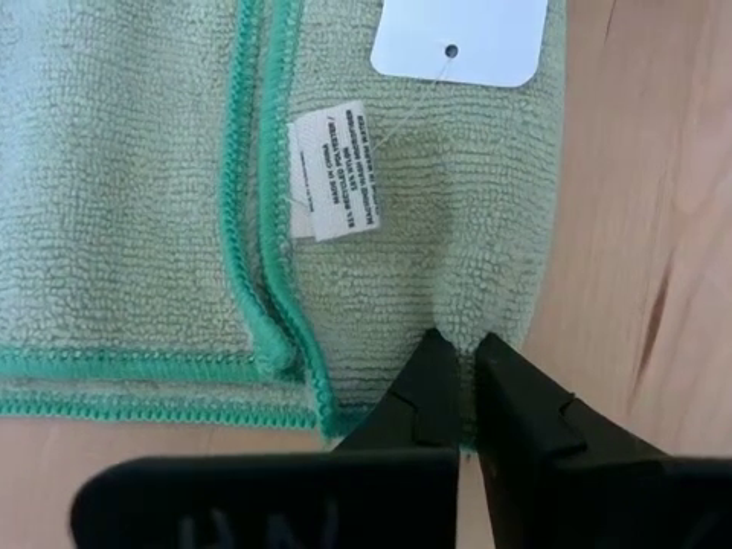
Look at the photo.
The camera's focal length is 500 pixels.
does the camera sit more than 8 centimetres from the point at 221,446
Yes.
